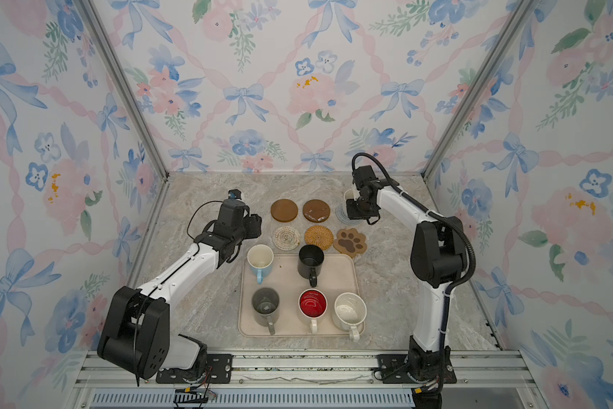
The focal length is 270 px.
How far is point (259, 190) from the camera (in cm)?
117.3
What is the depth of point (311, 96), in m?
0.99
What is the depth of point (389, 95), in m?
0.98
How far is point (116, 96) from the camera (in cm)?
92.0
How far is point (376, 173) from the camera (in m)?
1.26
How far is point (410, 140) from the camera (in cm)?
112.6
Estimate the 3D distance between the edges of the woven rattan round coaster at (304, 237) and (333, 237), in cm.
10.9
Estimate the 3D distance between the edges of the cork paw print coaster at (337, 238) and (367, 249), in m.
0.11
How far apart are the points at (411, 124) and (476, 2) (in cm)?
39.7
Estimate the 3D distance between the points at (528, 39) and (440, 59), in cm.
21.2
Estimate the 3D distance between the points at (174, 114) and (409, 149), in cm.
96.4
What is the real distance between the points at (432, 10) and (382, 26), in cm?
13.8
